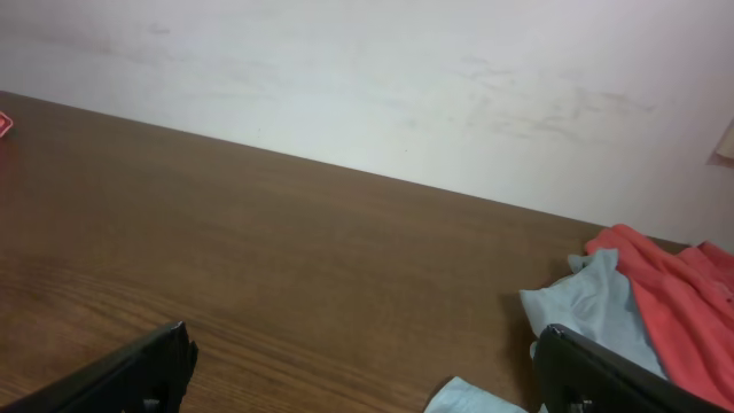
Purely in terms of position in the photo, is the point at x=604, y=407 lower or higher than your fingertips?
lower

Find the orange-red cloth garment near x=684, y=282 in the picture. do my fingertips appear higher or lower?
lower

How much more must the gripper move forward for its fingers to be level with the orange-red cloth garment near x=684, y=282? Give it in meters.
roughly 0.244 meters

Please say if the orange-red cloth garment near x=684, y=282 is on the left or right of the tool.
right

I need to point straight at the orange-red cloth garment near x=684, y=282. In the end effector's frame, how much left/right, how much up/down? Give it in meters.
0.329 meters to the right, 0.159 meters down

